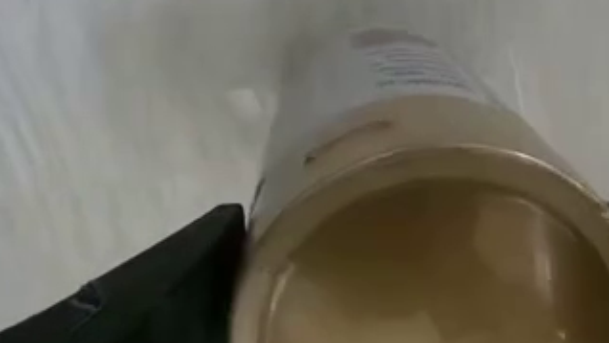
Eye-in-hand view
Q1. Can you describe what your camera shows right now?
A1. A pale, cylindrical container with a tan, shiny end is close to the camera beside a dark gripper finger, over a whitish, blurry surface.

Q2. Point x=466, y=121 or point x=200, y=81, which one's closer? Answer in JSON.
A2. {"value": "point x=466, y=121"}

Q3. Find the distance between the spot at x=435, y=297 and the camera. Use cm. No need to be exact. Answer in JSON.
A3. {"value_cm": 8}

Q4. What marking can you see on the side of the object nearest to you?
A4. Lines of small, blurry print

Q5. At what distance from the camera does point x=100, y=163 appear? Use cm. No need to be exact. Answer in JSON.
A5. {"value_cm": 20}

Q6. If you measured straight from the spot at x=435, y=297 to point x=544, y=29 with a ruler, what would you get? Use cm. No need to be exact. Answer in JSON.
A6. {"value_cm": 13}

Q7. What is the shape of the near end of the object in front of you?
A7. Round

